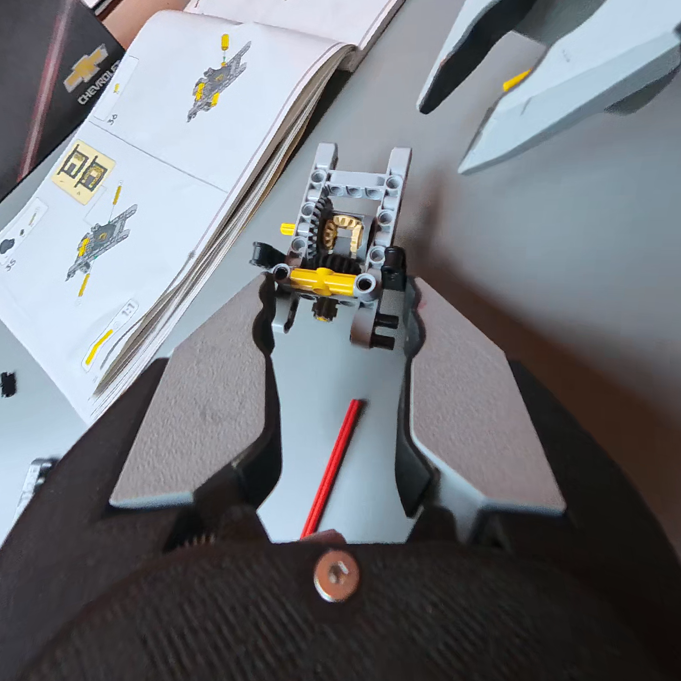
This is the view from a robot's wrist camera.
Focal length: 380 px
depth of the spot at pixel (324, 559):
54 millimeters
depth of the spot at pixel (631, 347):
137 millimeters
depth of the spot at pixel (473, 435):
75 millimeters
